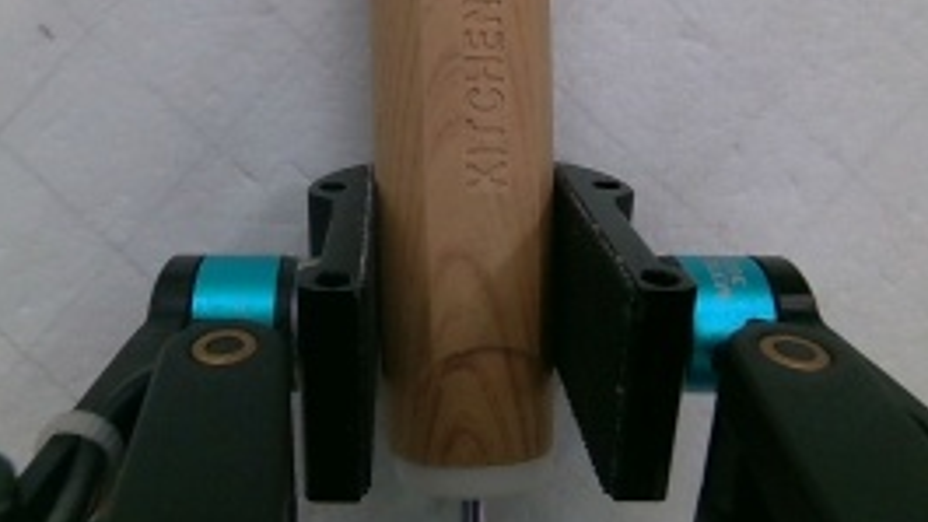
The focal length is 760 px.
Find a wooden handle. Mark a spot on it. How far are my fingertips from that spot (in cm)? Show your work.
Where the fingertips would meet: pixel (453, 243), depth ≈ 11.4 cm
Wooden handle: pixel (464, 96), depth ≈ 8.1 cm
Forward = object depth − fingertip depth = 8.1 − 11.4 = -3.3 cm
Right of the fingertips ≈ -0.2 cm
Down from the fingertips ≈ -1.8 cm
Straight-line distance = √(forward² + right² + down²) = √((-3.3)² + (-0.2)² + (-1.8)²) = 3.8 cm
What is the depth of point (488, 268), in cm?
8.1
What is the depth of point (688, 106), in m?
0.110
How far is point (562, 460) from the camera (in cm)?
10.9
